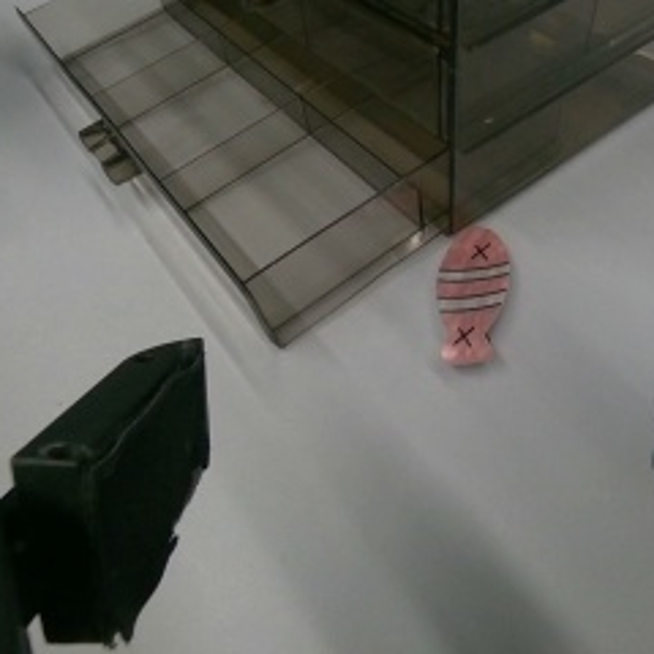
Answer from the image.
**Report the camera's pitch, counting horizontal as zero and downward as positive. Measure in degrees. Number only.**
54

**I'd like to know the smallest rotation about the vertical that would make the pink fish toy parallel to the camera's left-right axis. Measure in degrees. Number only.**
81

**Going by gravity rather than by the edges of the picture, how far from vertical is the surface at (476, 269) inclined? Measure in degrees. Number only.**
87

